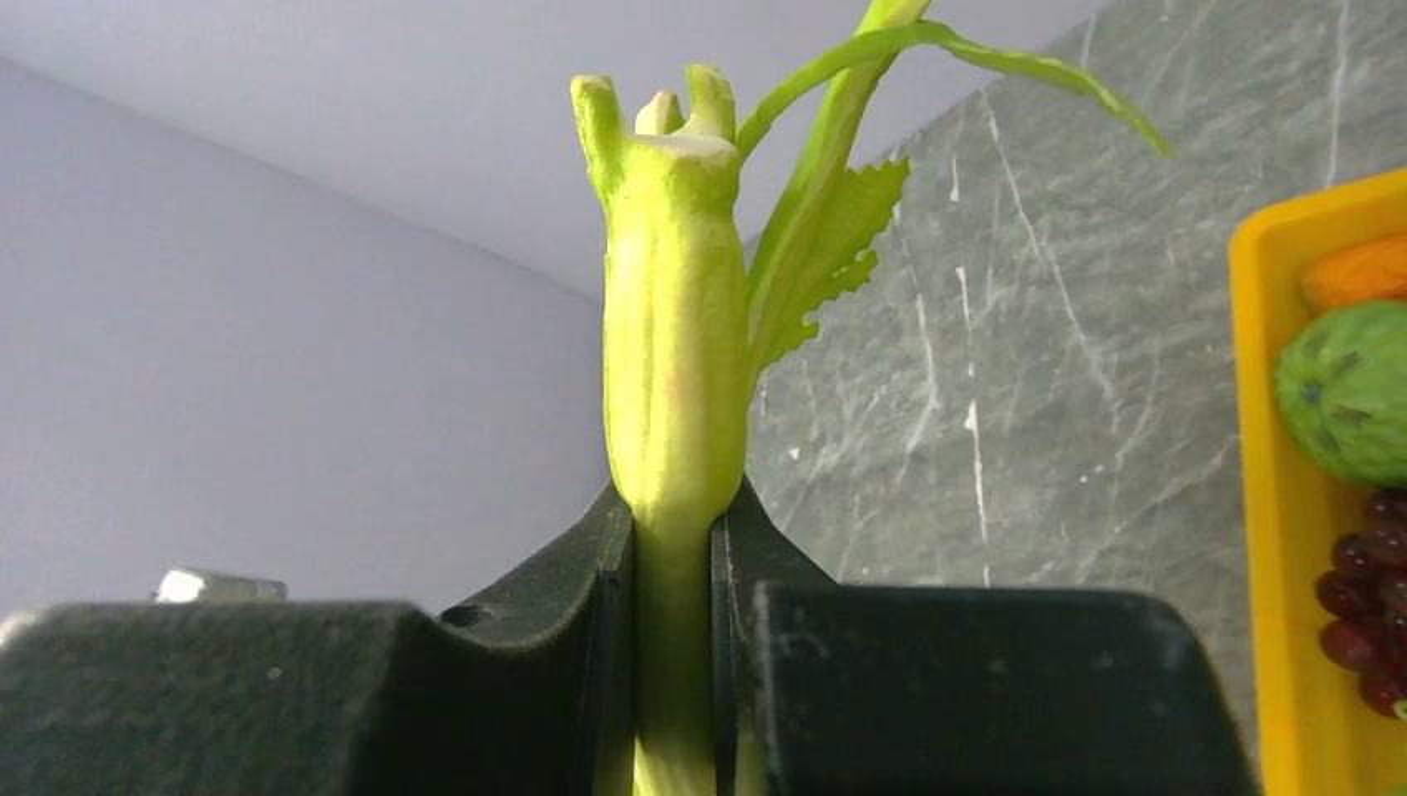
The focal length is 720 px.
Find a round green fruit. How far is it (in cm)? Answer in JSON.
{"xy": [1341, 373], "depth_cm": 27.1}
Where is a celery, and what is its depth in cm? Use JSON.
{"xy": [705, 315], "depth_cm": 10.2}
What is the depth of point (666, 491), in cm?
10.4
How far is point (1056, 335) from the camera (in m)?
0.467
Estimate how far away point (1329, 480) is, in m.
0.302
